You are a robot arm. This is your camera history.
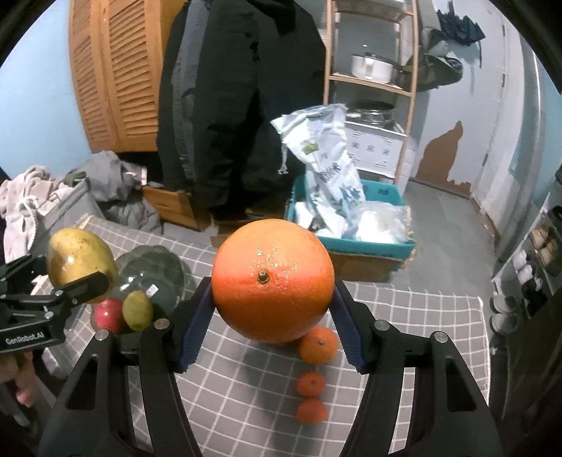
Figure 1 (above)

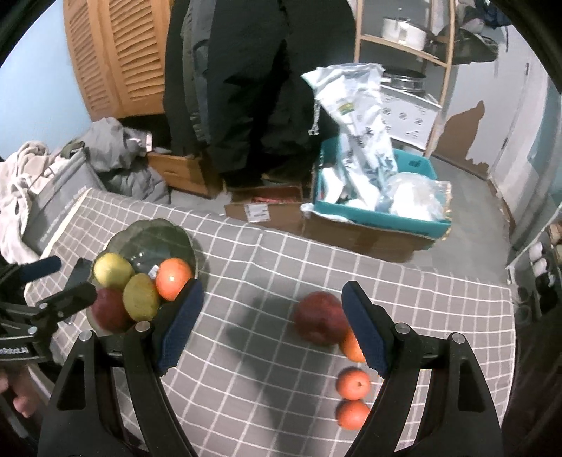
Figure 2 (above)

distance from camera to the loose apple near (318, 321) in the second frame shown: 23.4 centimeters
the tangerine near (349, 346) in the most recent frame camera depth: 23.3 centimeters
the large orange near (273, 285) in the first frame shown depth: 8.8 centimeters
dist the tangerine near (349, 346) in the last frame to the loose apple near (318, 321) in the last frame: 6.0 centimeters
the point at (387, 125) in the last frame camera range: 54.5 centimeters
